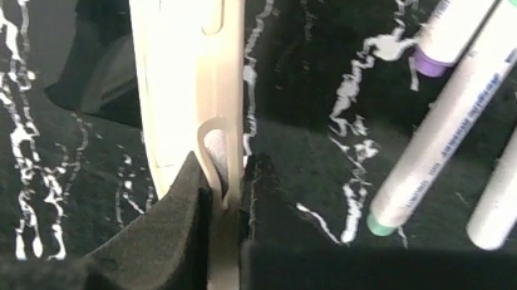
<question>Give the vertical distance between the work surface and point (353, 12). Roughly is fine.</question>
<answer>0 cm.</answer>
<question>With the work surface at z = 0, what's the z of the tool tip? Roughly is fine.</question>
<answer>6 cm.</answer>
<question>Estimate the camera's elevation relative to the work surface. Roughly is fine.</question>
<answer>18 cm.</answer>
